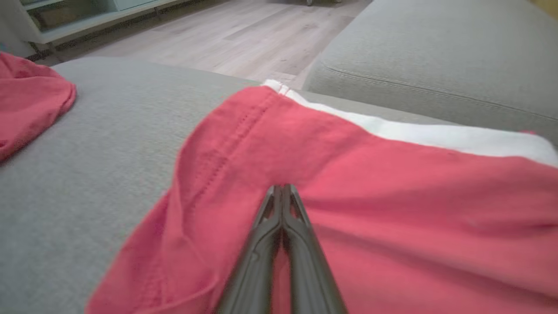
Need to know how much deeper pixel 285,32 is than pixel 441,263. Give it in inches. 55.5 inches.
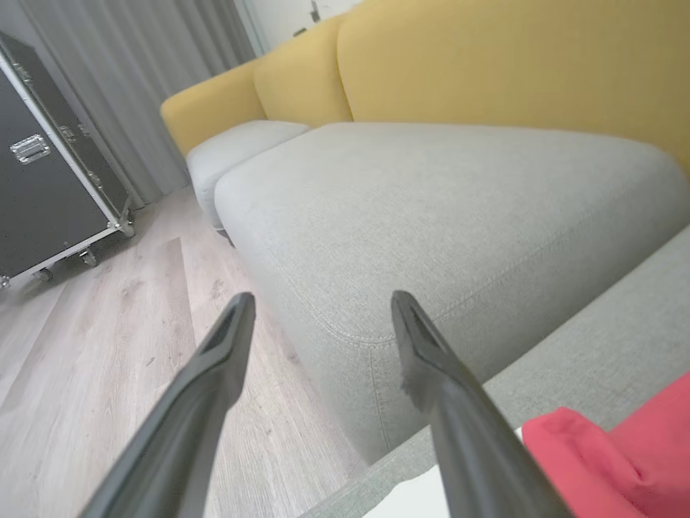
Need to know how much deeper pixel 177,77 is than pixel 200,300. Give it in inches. 59.4 inches.
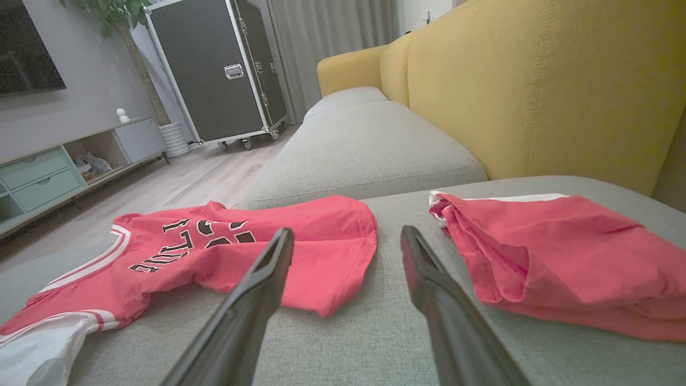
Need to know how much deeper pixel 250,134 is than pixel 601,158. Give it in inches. 79.9 inches.
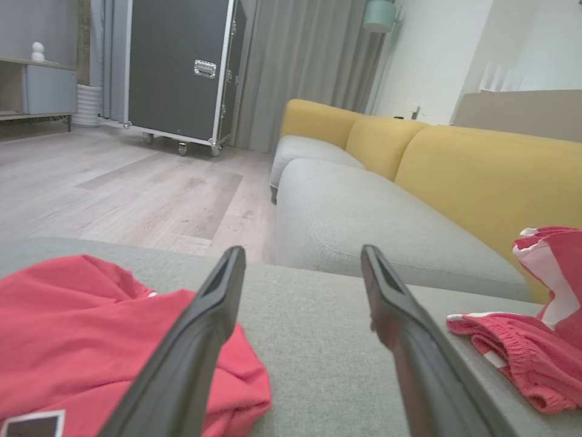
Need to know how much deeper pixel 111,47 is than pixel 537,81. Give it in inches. 59.8 inches.
